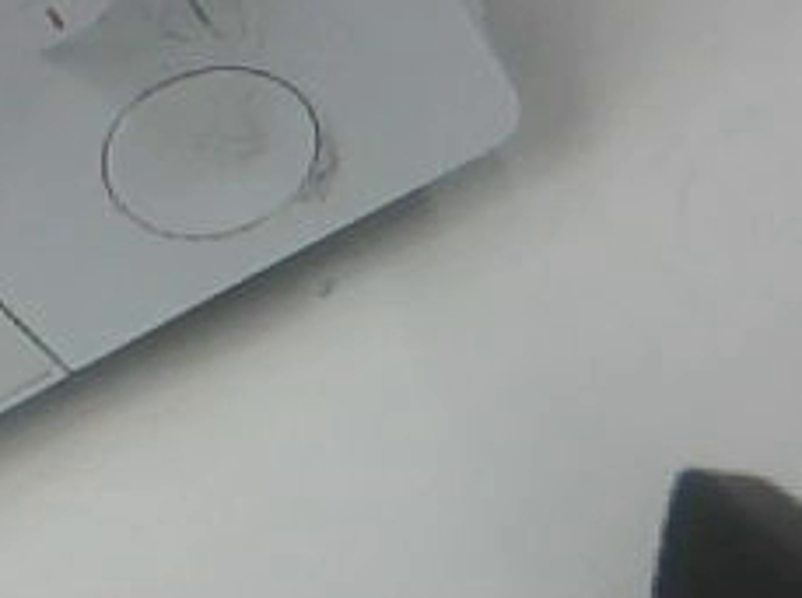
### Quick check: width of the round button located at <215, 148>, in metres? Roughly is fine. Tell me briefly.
It measures about 0.03 metres.

